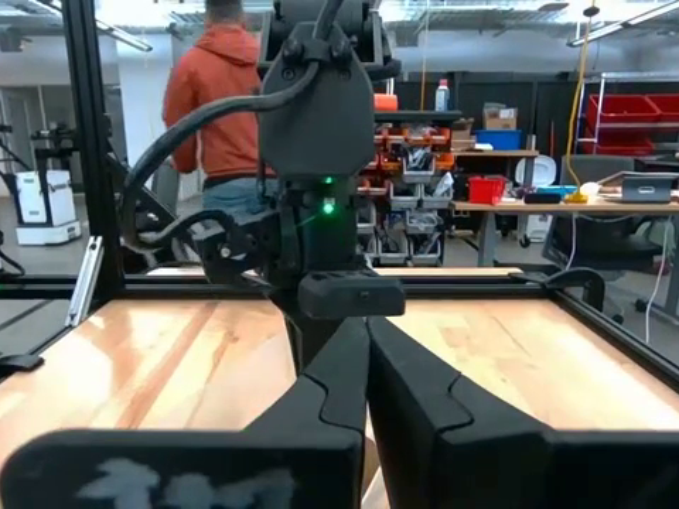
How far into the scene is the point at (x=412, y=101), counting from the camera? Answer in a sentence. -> I'd estimate 12 feet.
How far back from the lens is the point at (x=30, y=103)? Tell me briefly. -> About 15 feet.
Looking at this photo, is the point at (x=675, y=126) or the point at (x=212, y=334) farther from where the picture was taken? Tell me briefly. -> Farther: the point at (x=675, y=126)
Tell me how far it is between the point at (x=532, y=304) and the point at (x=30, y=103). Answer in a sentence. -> I'd say 18 feet.
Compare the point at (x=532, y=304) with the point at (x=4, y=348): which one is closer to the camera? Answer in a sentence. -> The point at (x=532, y=304) is the nearer one.
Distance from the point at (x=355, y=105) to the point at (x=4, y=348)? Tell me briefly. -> Somewhere around 9 feet.
